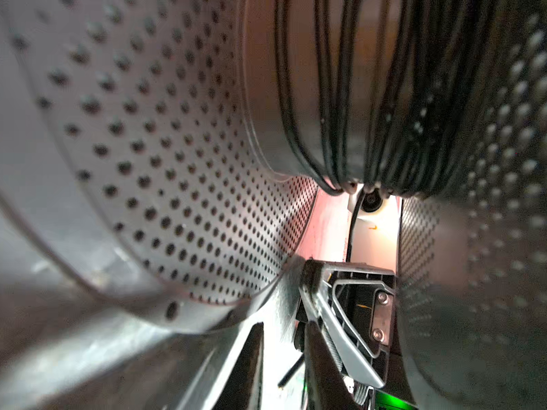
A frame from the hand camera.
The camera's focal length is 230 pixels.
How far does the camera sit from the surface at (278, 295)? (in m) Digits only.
0.137
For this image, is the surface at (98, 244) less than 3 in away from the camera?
yes
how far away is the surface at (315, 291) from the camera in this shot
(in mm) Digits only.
110
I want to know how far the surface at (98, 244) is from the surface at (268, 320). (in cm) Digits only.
10.5
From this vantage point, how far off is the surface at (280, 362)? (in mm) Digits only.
160
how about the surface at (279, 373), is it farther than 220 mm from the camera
no
